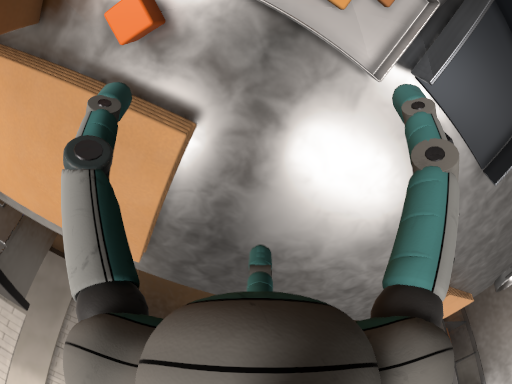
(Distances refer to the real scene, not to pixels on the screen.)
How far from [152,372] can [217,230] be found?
46.8 centimetres

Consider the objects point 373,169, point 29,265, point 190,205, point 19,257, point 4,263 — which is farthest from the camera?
point 29,265

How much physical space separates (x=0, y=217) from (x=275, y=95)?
1684mm

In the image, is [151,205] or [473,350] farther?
[473,350]

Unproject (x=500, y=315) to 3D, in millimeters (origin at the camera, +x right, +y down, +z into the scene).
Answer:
(2555, 1290, 1342)

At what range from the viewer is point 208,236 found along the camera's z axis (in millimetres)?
499

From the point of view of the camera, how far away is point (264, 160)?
1.219ft

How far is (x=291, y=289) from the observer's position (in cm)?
66.1

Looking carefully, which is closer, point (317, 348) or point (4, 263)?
point (317, 348)

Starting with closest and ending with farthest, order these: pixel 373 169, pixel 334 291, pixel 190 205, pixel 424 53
1. pixel 424 53
2. pixel 373 169
3. pixel 190 205
4. pixel 334 291

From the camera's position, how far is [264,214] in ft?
1.48

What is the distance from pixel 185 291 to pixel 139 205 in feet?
6.27

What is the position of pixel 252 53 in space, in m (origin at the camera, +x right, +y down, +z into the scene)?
(-0.004, -0.171, 0.265)

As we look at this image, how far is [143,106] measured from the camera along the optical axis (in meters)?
0.29

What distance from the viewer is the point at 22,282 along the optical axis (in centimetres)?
107.9

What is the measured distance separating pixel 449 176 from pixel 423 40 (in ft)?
0.99

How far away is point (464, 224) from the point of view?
0.48 metres

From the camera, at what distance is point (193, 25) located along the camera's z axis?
0.24 meters

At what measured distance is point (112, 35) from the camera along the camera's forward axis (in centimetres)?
23.5

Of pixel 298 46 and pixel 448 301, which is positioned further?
pixel 448 301

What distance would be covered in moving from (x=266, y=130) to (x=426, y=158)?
274 mm

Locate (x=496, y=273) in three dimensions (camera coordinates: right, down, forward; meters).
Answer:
(1.256, 0.426, 0.762)

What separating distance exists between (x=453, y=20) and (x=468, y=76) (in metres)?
0.10
